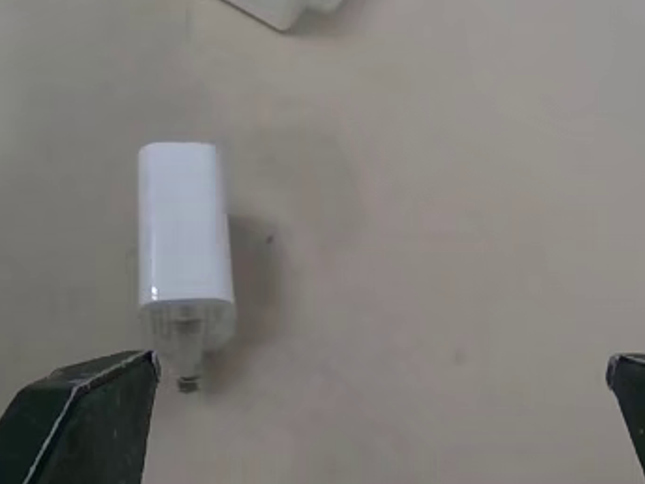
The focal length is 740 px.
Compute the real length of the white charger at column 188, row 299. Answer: 2.5 inches
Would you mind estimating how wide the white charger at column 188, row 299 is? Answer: 0.8 inches
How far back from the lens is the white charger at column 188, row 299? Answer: 6.6 inches
